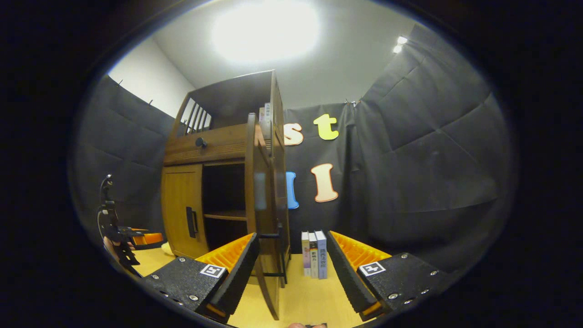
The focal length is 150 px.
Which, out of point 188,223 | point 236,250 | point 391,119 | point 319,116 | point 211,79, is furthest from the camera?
point 211,79

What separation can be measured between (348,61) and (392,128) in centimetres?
157.1

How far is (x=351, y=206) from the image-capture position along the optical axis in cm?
91.6

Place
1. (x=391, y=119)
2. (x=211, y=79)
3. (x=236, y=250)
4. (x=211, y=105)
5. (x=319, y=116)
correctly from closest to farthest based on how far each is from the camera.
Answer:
1. (x=236, y=250)
2. (x=391, y=119)
3. (x=211, y=105)
4. (x=319, y=116)
5. (x=211, y=79)

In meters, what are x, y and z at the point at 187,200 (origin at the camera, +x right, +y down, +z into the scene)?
(-0.421, 0.150, 0.461)

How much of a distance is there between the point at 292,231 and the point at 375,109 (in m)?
1.12

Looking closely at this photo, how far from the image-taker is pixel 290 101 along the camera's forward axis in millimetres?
1481

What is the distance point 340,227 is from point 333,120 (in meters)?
0.98

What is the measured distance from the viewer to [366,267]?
6.2 centimetres

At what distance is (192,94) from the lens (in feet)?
2.30

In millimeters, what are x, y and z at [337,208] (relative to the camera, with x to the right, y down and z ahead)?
(305, 320, 931)

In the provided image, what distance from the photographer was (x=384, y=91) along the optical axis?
26.71 inches

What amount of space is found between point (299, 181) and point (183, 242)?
0.86 metres

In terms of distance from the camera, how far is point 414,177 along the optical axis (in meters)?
0.50

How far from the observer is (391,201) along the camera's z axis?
610 mm

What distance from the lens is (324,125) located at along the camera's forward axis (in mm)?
1179

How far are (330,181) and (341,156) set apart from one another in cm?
22.1

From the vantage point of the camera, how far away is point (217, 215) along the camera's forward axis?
17.81 inches

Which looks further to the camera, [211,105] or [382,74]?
[211,105]

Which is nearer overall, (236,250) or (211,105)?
(236,250)

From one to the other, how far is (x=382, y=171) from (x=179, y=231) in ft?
3.51

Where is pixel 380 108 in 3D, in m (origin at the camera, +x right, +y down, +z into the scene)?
(0.563, -0.428, 0.743)

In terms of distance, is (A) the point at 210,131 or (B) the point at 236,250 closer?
(B) the point at 236,250
